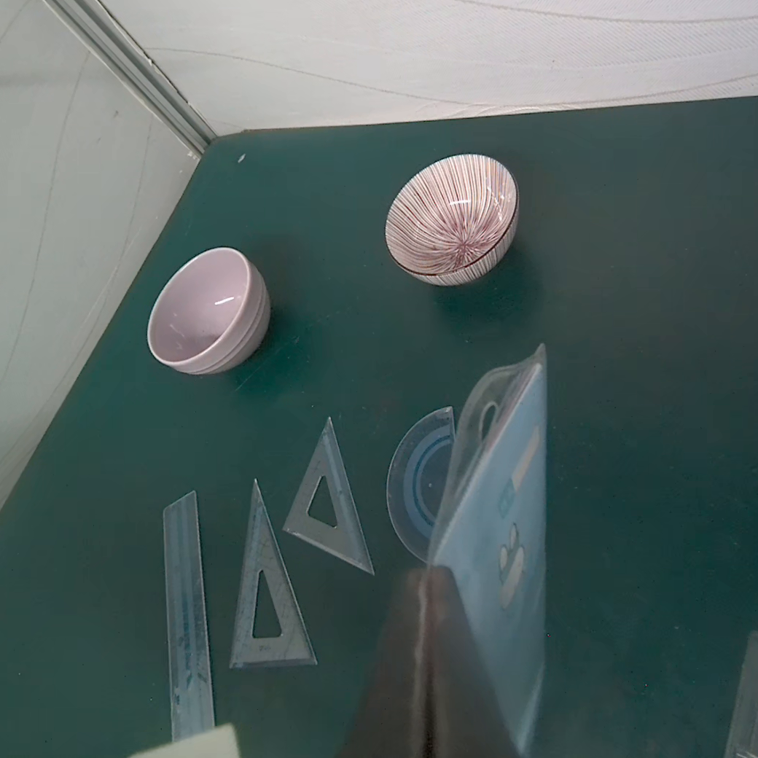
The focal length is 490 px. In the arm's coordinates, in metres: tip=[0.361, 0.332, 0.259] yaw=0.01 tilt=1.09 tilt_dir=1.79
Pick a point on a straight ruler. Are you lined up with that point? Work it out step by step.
Straight ruler: at (186, 612)
Going straight down, the gripper lands at: (584, 647)
Gap right in the image ≈ -0.297 m
Gap up in the image ≈ 0.022 m
Image right, in the arm's axes = (cos(yaw), sin(yaw)) = (cos(0.01), sin(0.01)) = (1.000, 0.010)
Image up, in the arm's axes = (-sin(yaw), cos(yaw)) = (-0.010, 1.000)
Move = gap right × image right + gap up × image up = -0.297 × (1.000, 0.010) + 0.022 × (-0.010, 1.000) = (-0.297, 0.019) m
Target = tip + move = (0.361, 0.332) + (-0.297, 0.019) = (0.064, 0.351) m
Distance to move = √((-0.297)² + 0.019²) = 0.298 m
Lined up (within 0.02 m)? 0.298 ≥ 0.02, so no
